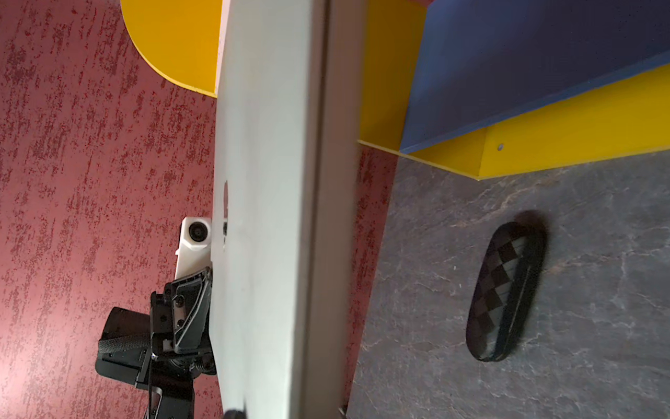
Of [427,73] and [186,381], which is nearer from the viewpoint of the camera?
[186,381]

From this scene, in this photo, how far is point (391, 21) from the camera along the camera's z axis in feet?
1.730

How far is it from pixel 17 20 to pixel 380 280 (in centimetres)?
88.8

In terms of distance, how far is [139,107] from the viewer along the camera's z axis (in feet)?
2.267

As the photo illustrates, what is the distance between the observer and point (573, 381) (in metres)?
0.394

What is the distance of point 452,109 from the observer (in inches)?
17.09

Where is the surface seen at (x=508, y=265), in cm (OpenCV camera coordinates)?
(19.5, 6.3, 45.1)

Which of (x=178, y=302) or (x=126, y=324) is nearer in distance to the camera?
(x=178, y=302)

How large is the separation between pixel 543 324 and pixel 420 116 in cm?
26.8

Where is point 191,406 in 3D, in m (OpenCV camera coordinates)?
(-0.165, 0.210, 0.368)

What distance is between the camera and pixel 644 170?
0.394m

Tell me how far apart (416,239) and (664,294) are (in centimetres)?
36.2

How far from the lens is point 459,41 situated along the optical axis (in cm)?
45.4

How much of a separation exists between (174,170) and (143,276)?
0.220 meters

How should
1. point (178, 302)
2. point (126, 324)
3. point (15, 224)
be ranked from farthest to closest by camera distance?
point (15, 224) → point (126, 324) → point (178, 302)

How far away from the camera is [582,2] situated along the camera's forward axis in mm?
317

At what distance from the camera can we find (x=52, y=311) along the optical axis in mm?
607

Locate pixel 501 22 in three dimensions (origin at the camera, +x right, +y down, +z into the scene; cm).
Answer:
(16.0, -17.2, 39.6)

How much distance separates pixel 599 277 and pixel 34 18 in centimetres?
98.3

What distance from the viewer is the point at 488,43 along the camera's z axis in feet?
1.328

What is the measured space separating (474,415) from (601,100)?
0.371 m

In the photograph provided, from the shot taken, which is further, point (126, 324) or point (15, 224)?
point (15, 224)

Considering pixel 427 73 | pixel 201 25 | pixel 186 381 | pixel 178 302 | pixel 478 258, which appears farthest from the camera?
pixel 478 258
